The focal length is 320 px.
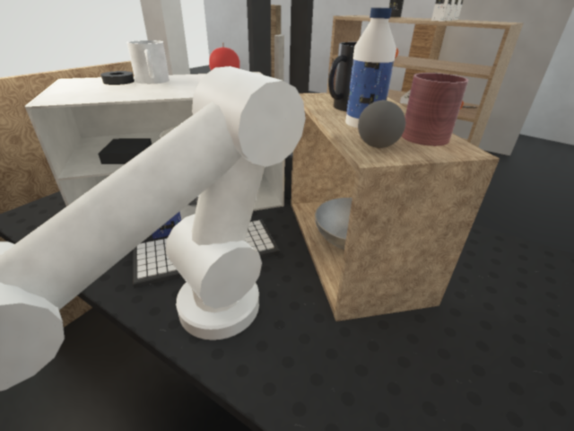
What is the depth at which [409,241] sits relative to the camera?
0.501 m

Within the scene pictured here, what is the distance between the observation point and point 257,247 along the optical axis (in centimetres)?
71.8

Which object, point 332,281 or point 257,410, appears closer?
point 257,410

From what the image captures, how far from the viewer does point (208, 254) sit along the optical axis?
46.7 cm

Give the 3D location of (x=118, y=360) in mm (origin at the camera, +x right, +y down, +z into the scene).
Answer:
(-611, 526, 1177)

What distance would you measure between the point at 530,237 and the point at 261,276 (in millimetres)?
1876

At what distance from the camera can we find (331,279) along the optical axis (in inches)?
25.49

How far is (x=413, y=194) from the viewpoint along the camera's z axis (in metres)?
0.452

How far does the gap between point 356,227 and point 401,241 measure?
0.284ft

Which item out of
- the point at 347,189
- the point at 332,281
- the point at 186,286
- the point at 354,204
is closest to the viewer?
the point at 354,204

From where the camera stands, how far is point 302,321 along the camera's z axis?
0.575m

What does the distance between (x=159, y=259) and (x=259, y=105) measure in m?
0.433

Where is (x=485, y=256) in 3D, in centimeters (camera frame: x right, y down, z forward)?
(45.1, 9.3, 73.5)

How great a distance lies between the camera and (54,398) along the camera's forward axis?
1.062 meters

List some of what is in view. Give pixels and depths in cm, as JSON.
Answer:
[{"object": "mug", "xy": [148, 61], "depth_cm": 71.5}, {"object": "bottle", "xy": [371, 65], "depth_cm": 48.9}, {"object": "box", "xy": [123, 150], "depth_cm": 74.1}]

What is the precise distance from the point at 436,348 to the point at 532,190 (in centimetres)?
238.6

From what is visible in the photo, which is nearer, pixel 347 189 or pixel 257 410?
pixel 257 410

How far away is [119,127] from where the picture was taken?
89.0 centimetres
